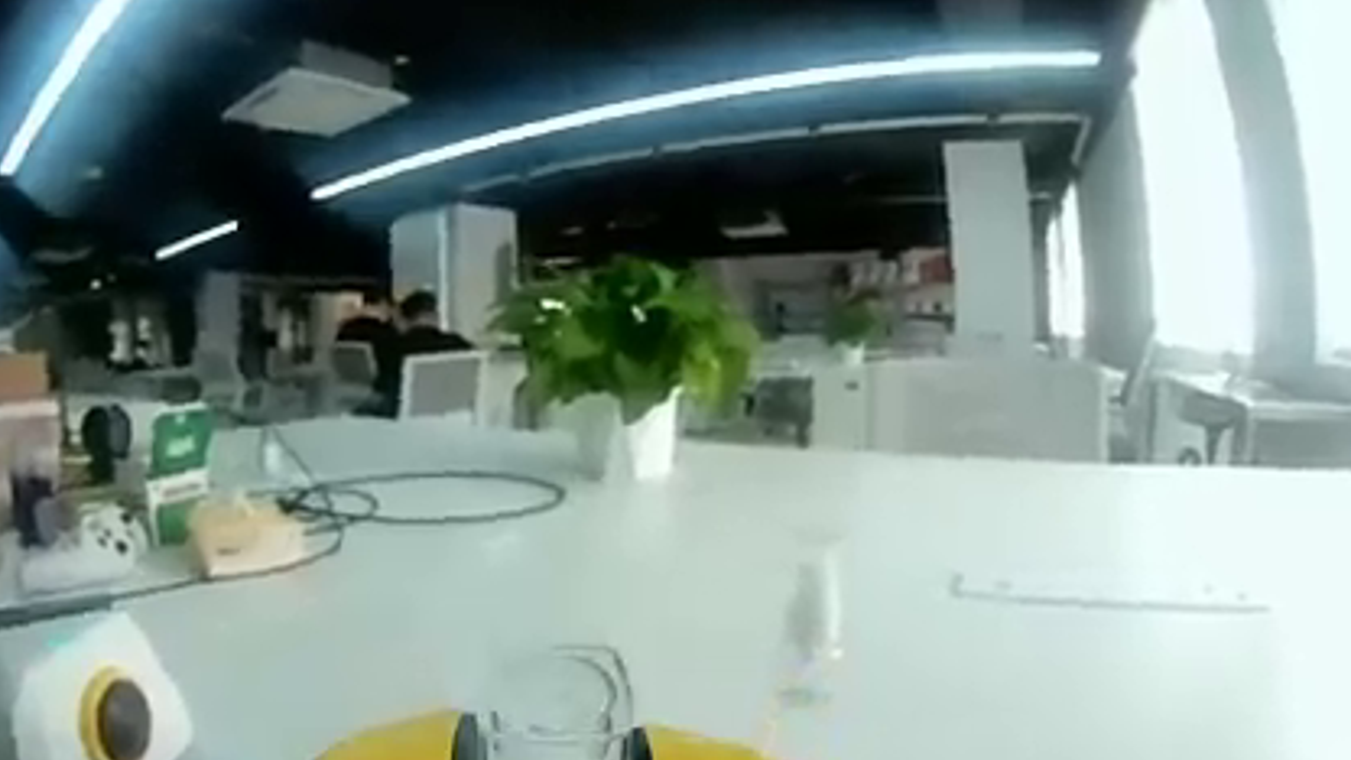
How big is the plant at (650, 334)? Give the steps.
True size ≈ 29.6 cm
Edges: (527, 358), (741, 317)
Apparent size = sqrt((741 - 527)^2 + (358 - 317)^2) = 218 px
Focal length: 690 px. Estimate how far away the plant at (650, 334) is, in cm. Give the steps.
Distance = focal length * true size / apparent size = 690 * 29.6 / 218 = 93.7 cm
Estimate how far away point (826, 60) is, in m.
3.341
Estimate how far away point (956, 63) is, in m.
3.033
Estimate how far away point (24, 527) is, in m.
0.603
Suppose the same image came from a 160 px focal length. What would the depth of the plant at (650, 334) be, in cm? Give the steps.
Distance = focal length * true size / apparent size = 160 * 29.6 / 218 = 21.7 cm
